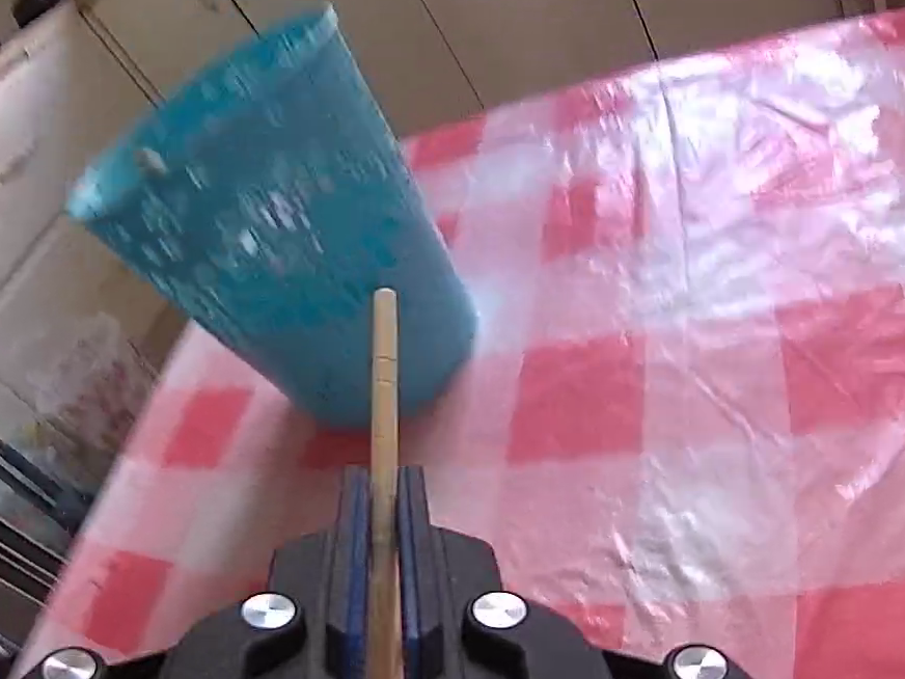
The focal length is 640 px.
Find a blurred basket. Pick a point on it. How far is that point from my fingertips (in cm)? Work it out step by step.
Where the fingertips would meet: pixel (389, 507), depth ~ 12.9 cm
Blurred basket: pixel (271, 218), depth ~ 21.4 cm
Forward = object depth - fingertip depth = 21.4 - 12.9 = 8.5 cm
Right of the fingertips ~ -4.0 cm
Down from the fingertips ~ -7.5 cm
Distance = sqrt(forward**2 + right**2 + down**2) = sqrt(8.5**2 + (-4.0)**2 + (-7.5)**2) = 12.0 cm
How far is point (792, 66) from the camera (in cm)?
29.1
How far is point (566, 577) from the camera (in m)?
0.197
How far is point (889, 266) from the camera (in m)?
0.191
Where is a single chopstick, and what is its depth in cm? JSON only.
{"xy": [385, 363], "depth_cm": 15.3}
